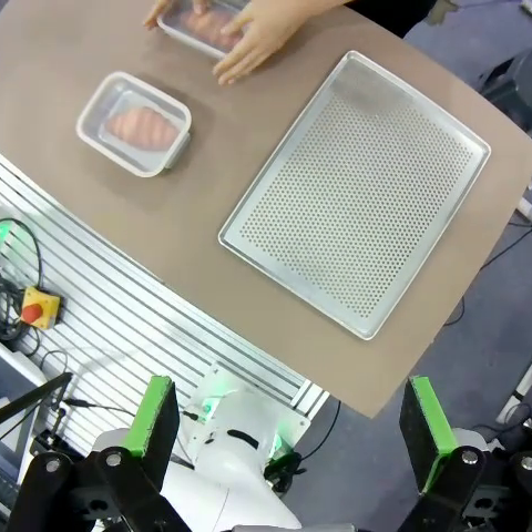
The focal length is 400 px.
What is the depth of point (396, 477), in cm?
159.5
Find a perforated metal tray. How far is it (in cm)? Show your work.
Pixel: (351, 202)
Edges: (281, 142), (435, 244)
Size in the image = √((435 - 281)² + (244 - 142)²) = 185 px
Actual size ≈ 31.0 cm
Depth = focal length × actual size / size in the image = 400 × 31.0 / 185 = 67.0 cm
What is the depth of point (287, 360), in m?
0.668
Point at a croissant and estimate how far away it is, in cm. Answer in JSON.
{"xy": [143, 128], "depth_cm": 62.6}
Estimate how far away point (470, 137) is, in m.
0.631
